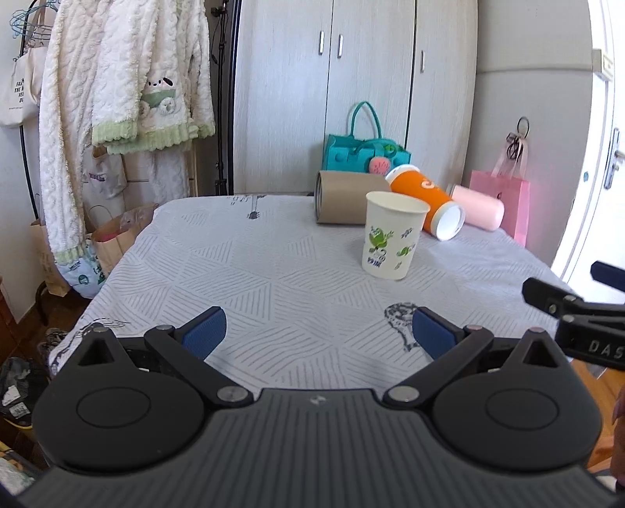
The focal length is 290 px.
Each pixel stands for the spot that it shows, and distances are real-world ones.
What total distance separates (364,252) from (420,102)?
3.393 feet

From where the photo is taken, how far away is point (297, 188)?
3.733 ft

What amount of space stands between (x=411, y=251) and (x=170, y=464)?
0.937 feet

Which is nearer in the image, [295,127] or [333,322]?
[333,322]

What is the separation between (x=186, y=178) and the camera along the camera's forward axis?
1047 mm

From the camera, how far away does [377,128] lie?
1.047 metres

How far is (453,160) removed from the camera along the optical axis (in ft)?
3.989

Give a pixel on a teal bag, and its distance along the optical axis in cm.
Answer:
(363, 152), 91.2 cm

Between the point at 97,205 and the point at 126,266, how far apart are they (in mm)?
1174

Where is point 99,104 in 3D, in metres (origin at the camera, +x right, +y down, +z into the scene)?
(-0.508, -0.320, 0.484)

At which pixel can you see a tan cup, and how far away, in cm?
(348, 203), 39.4 cm

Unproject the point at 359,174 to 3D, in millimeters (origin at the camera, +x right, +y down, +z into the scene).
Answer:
(63, -96, 412)

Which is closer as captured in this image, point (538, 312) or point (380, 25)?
point (538, 312)

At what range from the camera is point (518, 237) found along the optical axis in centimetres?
85.4

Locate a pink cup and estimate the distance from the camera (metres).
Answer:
[479, 207], 0.453 metres

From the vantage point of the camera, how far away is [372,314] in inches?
9.87

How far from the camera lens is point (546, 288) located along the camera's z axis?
0.142 metres

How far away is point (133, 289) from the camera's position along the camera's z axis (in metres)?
0.244

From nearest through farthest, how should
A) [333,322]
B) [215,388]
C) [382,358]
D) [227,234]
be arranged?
1. [215,388]
2. [382,358]
3. [333,322]
4. [227,234]

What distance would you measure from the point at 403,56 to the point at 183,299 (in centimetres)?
117.3

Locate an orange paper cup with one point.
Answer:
[427,197]

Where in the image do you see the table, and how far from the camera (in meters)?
(234, 274), 0.291 meters
